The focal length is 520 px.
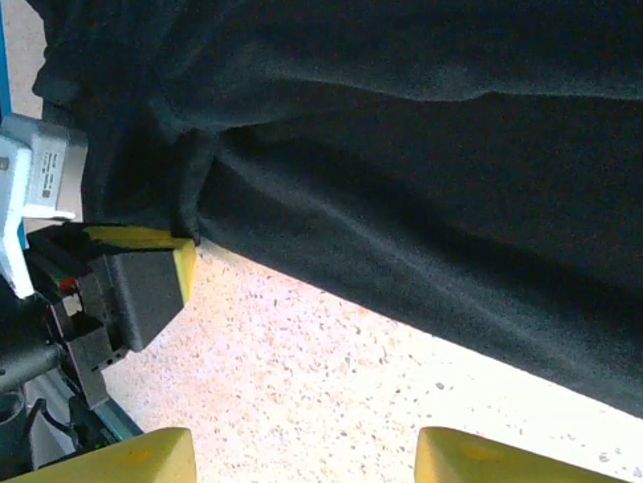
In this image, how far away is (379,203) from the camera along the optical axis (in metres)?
0.208

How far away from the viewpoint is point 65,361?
241 millimetres

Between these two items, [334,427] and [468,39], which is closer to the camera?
[468,39]

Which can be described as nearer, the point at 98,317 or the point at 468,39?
the point at 468,39

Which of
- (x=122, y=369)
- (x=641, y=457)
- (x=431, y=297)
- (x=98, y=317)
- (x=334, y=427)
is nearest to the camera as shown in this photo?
(x=641, y=457)

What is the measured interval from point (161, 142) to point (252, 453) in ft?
0.663

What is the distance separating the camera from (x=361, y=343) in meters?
0.243

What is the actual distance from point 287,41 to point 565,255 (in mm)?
144

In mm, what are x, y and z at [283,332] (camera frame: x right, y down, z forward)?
(-21, 50, 282)

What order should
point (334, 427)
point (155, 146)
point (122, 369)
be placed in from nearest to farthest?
point (334, 427)
point (155, 146)
point (122, 369)

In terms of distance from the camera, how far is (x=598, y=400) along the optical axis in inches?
6.65

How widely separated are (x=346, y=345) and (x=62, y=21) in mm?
335

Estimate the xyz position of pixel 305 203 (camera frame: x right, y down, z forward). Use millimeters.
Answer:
(-8, -17, 240)

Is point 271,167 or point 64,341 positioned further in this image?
point 271,167

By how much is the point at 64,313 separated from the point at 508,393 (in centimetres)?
18.4

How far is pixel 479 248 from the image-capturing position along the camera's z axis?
0.183 meters

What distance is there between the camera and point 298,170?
0.785 feet

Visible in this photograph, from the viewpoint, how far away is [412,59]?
0.188m

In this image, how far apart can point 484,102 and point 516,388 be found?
0.337ft

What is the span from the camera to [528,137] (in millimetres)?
171

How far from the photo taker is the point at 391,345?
0.230m

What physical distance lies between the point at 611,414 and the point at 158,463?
15.5 cm

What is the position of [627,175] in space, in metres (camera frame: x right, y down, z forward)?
(0.088, -0.019, 0.154)
